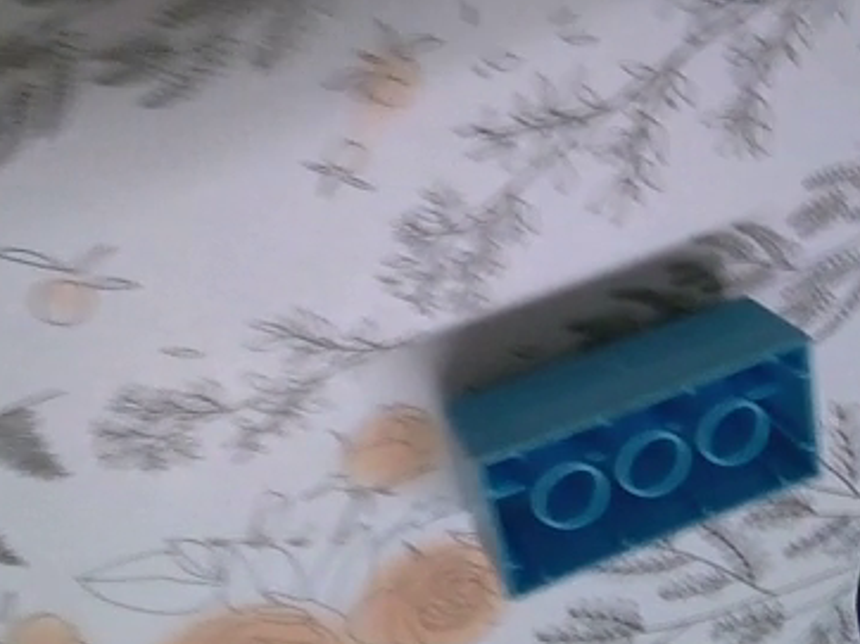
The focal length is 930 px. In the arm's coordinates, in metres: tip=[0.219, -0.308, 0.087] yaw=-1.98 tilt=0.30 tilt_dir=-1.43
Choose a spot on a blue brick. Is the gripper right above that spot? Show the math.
Blue brick: at (623, 443)
Going straight down, the gripper lands at: (295, 305)
Error right in the image ≈ 0.054 m
Error up in the image ≈ -0.026 m
Image right, in the arm's axes = (cos(yaw), sin(yaw)) = (cos(-1.98), sin(-1.98)) = (-0.398, -0.917)
Image up, in the arm's axes = (-sin(yaw), cos(yaw)) = (0.917, -0.398)
Move = error right * image right + error up * image up = 0.054 * (-0.398, -0.917) + (-0.026) * (0.917, -0.398) = (-0.045, -0.039) m
Target = tip + move = (0.219, -0.308) + (-0.045, -0.039) = (0.174, -0.347) m
Distance to move = sqrt((-0.045)^2 + (-0.039)^2) = 0.060 m
Lined up (within 0.02 m)? 0.060 >= 0.02, so no
